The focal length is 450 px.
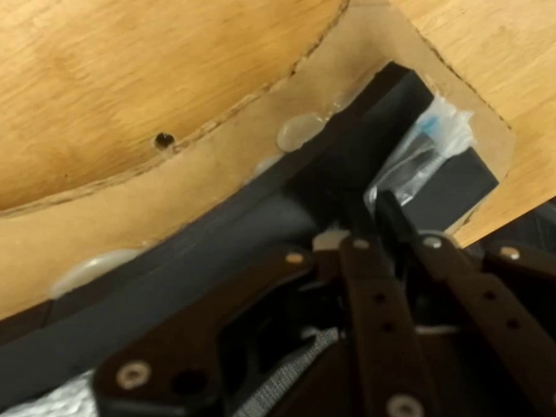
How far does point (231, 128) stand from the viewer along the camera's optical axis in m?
0.22

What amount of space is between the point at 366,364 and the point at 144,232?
160 millimetres

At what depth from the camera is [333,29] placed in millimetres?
218

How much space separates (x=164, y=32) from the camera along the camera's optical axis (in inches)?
8.54

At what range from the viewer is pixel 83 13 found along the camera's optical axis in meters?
0.21

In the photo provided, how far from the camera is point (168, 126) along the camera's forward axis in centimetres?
23.2

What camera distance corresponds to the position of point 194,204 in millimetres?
217

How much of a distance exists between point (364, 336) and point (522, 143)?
0.727 ft

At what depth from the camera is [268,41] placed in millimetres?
224

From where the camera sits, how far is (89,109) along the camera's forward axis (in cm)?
22.5

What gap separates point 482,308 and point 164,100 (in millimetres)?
184

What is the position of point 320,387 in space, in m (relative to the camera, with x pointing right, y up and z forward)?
(0.008, -0.032, 0.080)

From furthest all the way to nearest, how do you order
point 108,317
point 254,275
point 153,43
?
point 153,43 → point 108,317 → point 254,275

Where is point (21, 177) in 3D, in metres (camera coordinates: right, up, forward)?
(-0.126, 0.015, 0.231)

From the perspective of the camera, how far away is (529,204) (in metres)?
0.27

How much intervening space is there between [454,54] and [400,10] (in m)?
0.04

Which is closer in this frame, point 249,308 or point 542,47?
point 249,308

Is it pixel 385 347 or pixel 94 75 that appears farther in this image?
pixel 94 75

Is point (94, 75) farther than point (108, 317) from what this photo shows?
Yes

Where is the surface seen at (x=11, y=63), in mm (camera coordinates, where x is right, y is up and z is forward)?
(-120, 65, 213)

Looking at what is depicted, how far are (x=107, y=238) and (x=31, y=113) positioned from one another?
7.0cm

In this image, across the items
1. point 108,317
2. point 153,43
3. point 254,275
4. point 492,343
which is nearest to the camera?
point 492,343

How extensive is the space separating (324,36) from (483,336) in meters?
0.18
